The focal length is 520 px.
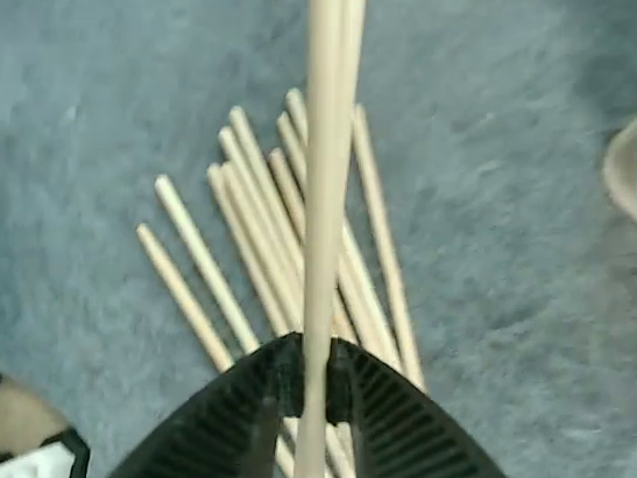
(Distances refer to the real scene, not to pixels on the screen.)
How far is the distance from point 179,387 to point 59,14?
0.179m

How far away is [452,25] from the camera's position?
224 mm

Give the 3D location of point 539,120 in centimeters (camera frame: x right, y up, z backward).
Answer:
(9.0, 4.8, -21.1)

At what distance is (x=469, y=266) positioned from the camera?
20.6 centimetres

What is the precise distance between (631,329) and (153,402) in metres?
0.189

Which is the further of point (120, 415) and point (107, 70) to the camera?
point (107, 70)

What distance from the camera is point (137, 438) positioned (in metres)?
0.214

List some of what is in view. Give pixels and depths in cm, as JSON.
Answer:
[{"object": "held chopsticks", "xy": [334, 134], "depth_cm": 10.8}]

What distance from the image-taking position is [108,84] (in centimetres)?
24.3

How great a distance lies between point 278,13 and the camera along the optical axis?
23.6 cm

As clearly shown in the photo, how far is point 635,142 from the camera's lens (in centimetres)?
18.6

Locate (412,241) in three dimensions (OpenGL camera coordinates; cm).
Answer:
(3.8, -0.1, -21.1)

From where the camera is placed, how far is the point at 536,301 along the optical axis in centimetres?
20.0

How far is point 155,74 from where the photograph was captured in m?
0.241

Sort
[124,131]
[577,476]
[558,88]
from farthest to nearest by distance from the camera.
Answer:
[124,131] → [558,88] → [577,476]

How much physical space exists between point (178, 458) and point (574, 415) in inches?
6.31

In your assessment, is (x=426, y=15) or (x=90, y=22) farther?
(x=90, y=22)

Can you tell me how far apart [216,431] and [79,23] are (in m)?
0.224
